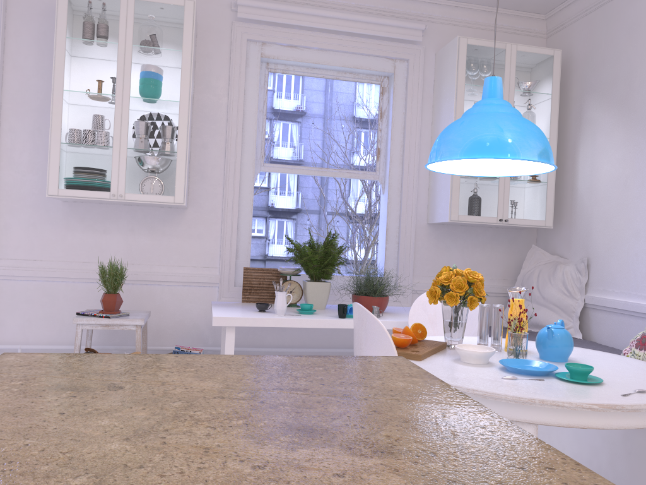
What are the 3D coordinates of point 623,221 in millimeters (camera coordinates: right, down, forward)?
(1922, -131, 3576)

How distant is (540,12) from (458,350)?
3.43 m

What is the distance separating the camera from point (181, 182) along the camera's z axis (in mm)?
3544

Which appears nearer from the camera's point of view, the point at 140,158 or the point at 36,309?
the point at 140,158

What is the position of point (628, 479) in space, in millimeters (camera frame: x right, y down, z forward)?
(1336, 1037, 2450)

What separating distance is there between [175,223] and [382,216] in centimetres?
157

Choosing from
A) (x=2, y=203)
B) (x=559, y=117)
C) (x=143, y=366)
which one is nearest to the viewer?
(x=143, y=366)

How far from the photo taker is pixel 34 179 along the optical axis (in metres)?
3.73

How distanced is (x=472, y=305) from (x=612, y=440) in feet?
3.38

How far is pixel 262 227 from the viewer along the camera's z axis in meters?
7.39

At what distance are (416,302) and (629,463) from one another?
1210 mm

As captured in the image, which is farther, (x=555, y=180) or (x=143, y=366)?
(x=555, y=180)

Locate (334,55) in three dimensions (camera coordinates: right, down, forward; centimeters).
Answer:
(8, -139, 418)

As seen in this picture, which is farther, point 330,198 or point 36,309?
point 330,198

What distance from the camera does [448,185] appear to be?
3951 millimetres

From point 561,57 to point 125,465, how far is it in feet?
14.4

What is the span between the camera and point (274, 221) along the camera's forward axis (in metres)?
7.42

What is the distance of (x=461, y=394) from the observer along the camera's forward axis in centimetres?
76

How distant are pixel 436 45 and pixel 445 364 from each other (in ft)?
10.1

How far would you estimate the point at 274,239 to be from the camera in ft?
24.3

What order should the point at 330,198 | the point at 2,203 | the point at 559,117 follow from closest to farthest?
the point at 2,203 → the point at 559,117 → the point at 330,198

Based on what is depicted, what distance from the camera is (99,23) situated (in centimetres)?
344

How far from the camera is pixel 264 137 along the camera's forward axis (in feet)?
13.7
